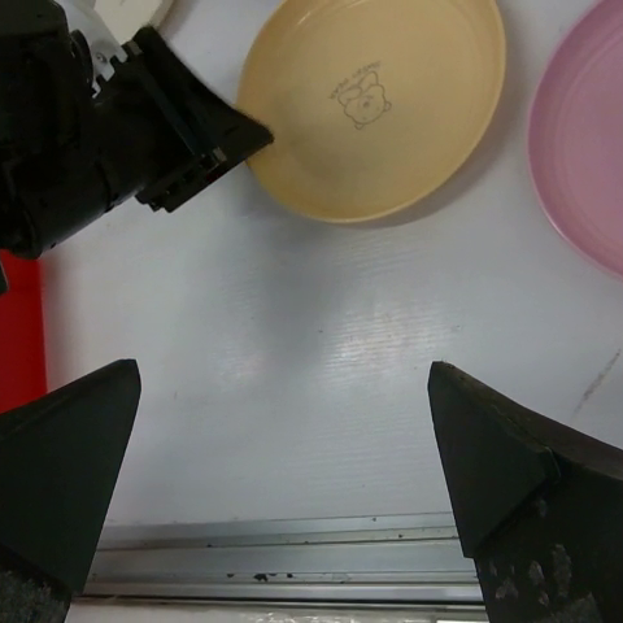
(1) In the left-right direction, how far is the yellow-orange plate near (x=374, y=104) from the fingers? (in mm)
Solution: right: 58
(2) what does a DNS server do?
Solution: Translates domain names to IP addresses
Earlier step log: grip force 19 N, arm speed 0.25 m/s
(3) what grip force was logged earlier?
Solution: The logged grip force was 19 N.
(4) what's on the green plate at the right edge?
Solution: That plate is pink, not green
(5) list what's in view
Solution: Yellow plate, pink plate, black robot arm, red object, metal rail, gripper jaws, white surface
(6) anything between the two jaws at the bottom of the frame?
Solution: No, the jaws are open and hold nothing.
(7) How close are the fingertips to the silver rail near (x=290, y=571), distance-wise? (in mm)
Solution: 303
